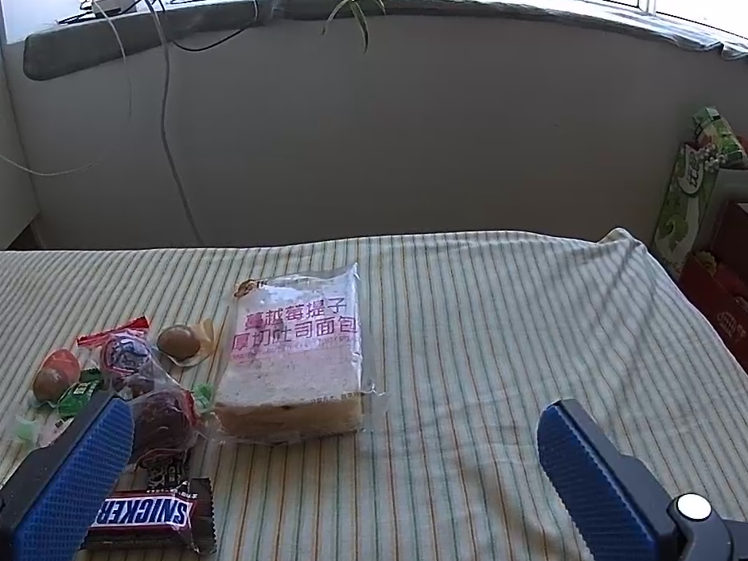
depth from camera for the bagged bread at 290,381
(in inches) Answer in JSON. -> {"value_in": 10.1}
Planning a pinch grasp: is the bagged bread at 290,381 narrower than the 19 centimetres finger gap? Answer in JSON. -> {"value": true}
